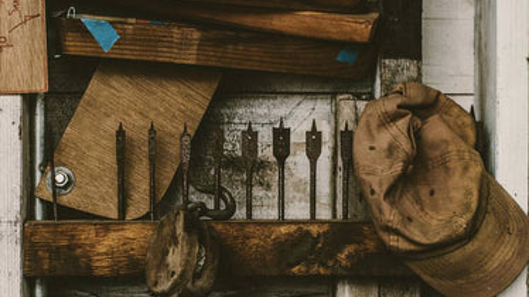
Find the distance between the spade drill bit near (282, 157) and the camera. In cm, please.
~104.6 cm
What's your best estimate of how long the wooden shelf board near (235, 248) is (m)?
~0.411 m
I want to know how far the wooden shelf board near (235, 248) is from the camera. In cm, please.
~100.9 cm
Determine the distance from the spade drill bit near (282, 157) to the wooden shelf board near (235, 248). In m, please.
~0.116 m
